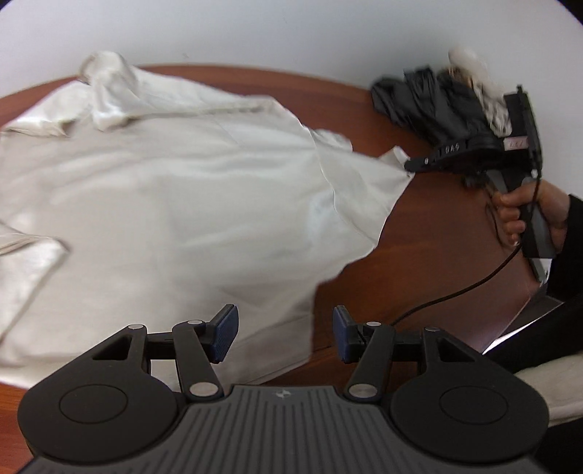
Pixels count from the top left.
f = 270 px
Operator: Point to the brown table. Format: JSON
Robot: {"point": [430, 226]}
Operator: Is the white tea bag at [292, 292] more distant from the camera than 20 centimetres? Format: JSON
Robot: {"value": null}
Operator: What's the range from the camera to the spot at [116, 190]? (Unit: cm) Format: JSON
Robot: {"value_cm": 25.4}
